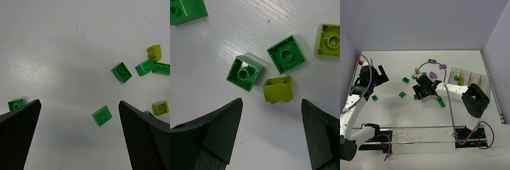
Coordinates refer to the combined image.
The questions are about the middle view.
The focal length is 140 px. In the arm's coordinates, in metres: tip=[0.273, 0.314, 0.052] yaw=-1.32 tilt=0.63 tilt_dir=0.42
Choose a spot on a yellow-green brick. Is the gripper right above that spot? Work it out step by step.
Yellow-green brick: at (278, 89)
Where the gripper would land: (272, 99)
Gap right in the image: about 0.007 m
Gap up in the image: about 0.011 m
Image right, in the arm's axes = (cos(yaw), sin(yaw)) = (cos(-1.32), sin(-1.32)) = (0.248, -0.969)
Image up, in the arm's axes = (-sin(yaw), cos(yaw)) = (0.969, 0.248)
Move = gap right * image right + gap up * image up = 0.007 * (0.248, -0.969) + 0.011 * (0.969, 0.248) = (0.012, -0.004) m
New position = tip + move = (0.273, 0.314) + (0.012, -0.004) = (0.285, 0.310) m
Distance to move = sqrt(0.012^2 + (-0.004)^2) = 0.013 m
Lined up (within 0.02 m)? 0.013 < 0.02, so yes
